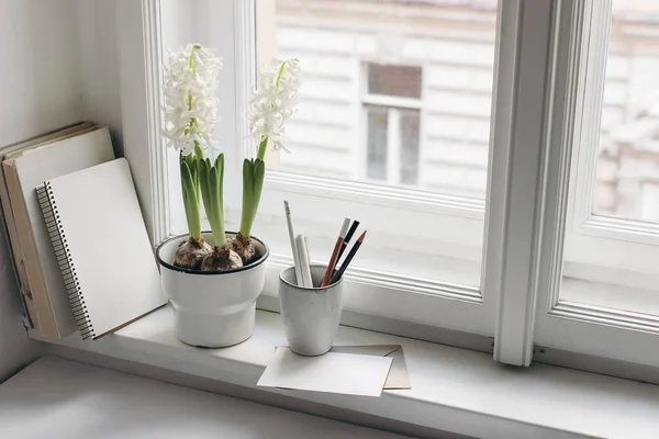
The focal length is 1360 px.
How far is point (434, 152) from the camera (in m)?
1.654
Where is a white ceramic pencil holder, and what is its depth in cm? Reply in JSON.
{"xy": [310, 312], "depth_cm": 154.6}
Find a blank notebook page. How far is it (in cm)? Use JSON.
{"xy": [104, 246], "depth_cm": 162.7}
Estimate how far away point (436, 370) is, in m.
1.558
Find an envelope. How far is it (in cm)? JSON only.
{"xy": [383, 350], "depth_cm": 159.6}
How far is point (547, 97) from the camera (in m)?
1.460
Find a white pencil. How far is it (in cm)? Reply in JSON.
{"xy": [293, 244], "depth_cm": 157.0}
